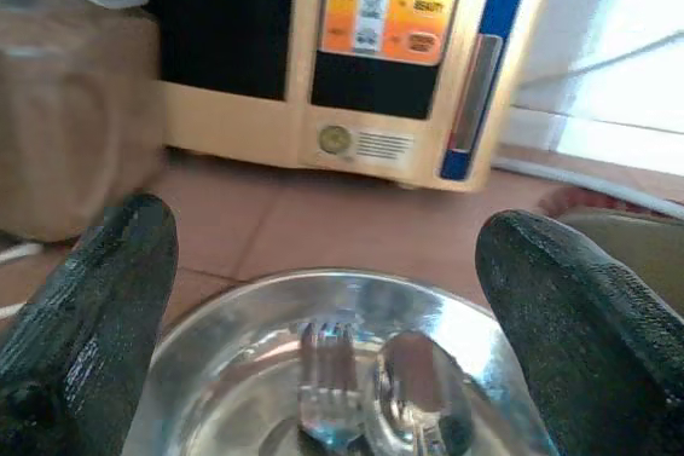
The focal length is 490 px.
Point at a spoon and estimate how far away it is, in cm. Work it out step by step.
Position in the image: (419, 431)
Endpoints: (365, 414), (470, 414)
Span in the image = 470 - 365 = 105 px
Actual span ≈ 3.9 cm
Depth = focal length · actual span / span in the image = 490 · 3.9 / 105 = 18.2 cm
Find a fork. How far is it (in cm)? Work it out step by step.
Position in the image: (330, 397)
Endpoints: (299, 412), (361, 407)
Span in the image = √((361 - 299)² + (412 - 407)²) = 62 px
Actual span ≈ 2.4 cm
Depth = focal length · actual span / span in the image = 490 · 2.4 / 62 = 19.0 cm
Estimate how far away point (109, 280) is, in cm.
7.1
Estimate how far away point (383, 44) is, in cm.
27.7
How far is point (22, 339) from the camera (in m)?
0.061
